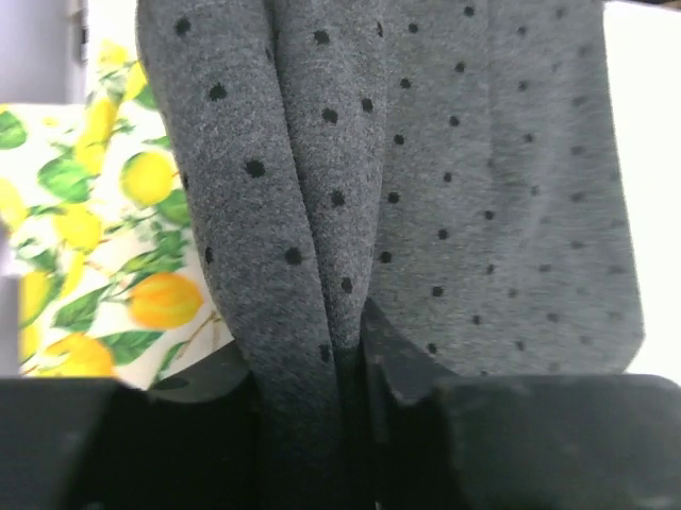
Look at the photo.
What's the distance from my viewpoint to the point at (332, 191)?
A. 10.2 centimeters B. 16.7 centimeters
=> A
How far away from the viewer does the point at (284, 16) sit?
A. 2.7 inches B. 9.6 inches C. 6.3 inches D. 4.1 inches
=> D
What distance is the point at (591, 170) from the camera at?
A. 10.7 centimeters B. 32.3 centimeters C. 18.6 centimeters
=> C
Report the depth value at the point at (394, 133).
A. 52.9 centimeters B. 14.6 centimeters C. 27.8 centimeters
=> B
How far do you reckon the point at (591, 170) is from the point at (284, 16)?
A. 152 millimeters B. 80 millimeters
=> A
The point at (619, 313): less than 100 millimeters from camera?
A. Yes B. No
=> B
